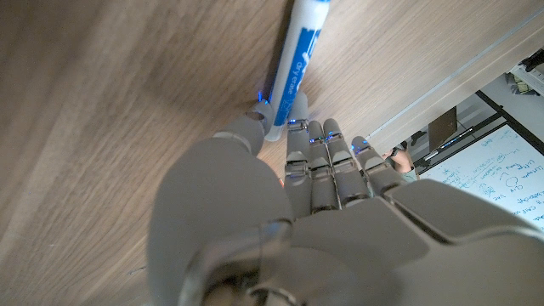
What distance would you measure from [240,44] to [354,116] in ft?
0.46

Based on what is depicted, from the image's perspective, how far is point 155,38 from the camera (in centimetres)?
6.6

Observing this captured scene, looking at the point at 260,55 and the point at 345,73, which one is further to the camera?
the point at 345,73

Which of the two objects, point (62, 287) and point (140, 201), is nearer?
point (140, 201)

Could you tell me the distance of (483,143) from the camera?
160.3 cm

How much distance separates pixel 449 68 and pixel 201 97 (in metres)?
0.24

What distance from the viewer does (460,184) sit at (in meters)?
1.63

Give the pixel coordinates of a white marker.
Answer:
(293, 68)

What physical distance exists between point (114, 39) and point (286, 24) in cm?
6.5

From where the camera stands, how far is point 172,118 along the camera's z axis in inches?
3.76

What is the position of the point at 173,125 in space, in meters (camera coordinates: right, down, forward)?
(-0.052, -0.018, 0.099)

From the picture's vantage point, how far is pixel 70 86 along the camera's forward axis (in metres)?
0.07

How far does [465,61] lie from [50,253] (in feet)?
1.34

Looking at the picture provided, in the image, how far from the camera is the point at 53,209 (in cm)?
11.0

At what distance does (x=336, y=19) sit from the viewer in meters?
0.09

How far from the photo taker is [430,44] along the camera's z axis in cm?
14.3

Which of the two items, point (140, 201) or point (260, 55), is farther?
point (140, 201)

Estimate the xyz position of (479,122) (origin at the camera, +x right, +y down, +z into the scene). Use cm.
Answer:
(183.5, -32.3, 167.1)
